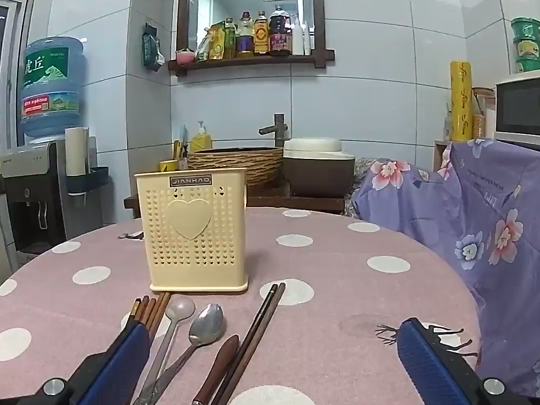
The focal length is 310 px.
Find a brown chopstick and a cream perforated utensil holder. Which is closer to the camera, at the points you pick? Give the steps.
Brown chopstick: at (220, 402), depth ≈ 22.1 cm
Cream perforated utensil holder: at (192, 212), depth ≈ 36.7 cm
Depths: 22.1 < 36.7
Closer to the camera: brown chopstick
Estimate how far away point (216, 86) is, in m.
1.329
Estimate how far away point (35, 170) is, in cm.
81.5
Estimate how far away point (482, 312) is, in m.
0.719
